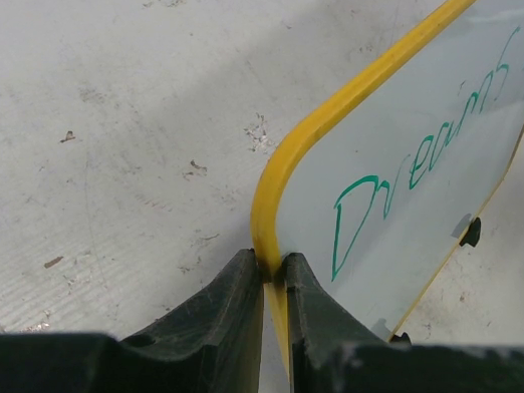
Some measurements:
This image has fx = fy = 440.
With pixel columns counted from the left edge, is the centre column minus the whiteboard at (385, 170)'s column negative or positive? negative
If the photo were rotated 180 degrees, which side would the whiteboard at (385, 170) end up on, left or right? left
